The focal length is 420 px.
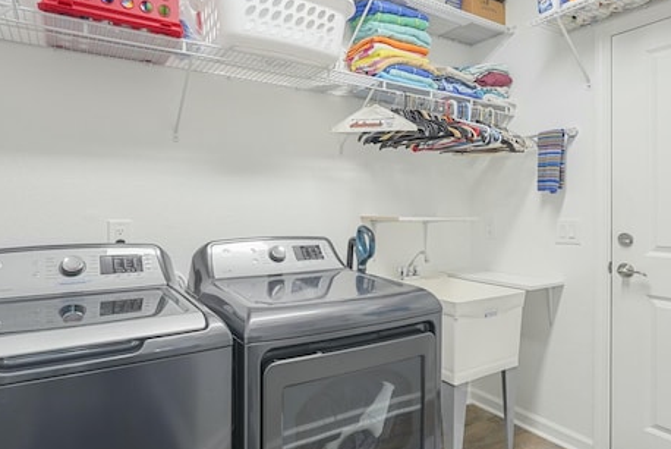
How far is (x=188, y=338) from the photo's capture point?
0.93m

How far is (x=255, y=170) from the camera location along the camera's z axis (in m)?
1.95

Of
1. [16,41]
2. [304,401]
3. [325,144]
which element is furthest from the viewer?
[325,144]

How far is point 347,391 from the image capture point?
1236 millimetres

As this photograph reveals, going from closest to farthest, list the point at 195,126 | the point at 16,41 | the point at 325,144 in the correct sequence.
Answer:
the point at 16,41, the point at 195,126, the point at 325,144

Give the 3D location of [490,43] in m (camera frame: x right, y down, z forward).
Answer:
(0.98, -1.15, 2.70)

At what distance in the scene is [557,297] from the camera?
2330 mm

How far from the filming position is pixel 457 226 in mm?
2755

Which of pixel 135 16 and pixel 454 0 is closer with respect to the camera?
pixel 135 16

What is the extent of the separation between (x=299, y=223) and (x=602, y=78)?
167cm

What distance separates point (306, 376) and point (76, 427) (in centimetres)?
52

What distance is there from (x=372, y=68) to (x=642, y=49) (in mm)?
1259

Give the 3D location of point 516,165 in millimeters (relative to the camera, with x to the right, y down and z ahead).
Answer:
(1076, -355, 2548)

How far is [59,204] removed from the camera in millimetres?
1521

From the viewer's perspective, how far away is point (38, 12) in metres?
1.19

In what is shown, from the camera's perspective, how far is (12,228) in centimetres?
145

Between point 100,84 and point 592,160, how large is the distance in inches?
90.0

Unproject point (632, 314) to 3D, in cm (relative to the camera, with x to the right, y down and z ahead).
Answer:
(141, 43, 206)

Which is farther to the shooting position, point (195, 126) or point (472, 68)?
point (472, 68)

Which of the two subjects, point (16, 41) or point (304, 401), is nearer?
point (304, 401)

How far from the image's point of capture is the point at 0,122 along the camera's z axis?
1427 millimetres

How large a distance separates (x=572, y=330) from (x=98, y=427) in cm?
225

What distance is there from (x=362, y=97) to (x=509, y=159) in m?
1.01
